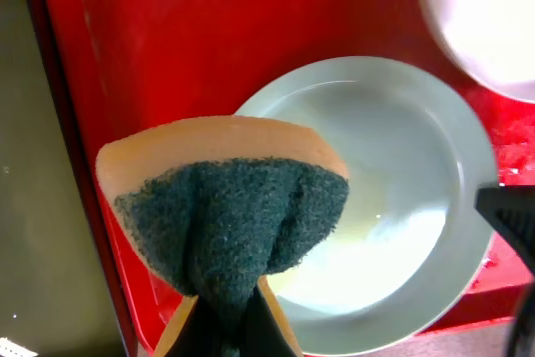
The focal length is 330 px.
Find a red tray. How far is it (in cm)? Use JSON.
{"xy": [170, 59], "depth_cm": 19.0}
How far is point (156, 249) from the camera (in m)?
0.08
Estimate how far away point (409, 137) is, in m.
0.20
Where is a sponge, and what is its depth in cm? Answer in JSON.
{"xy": [226, 185], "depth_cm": 7.4}
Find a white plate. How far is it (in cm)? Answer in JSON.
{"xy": [380, 279], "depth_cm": 22.3}
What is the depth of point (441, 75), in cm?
20.0
